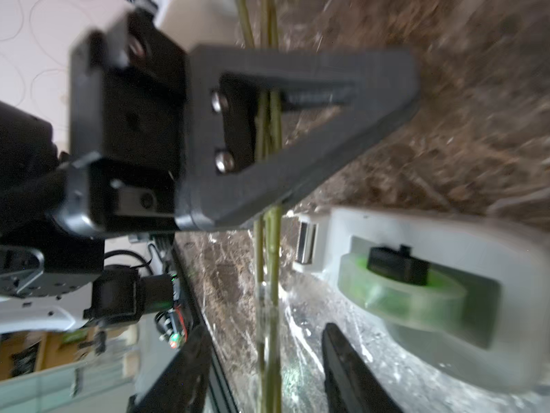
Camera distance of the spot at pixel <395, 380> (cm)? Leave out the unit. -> 14.6
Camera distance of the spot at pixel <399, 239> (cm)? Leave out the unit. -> 10.4
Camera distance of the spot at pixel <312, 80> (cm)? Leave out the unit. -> 7.8
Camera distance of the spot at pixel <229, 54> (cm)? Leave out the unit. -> 8.4
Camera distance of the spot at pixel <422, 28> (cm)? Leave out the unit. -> 14.7
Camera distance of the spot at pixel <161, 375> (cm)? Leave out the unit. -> 6.8
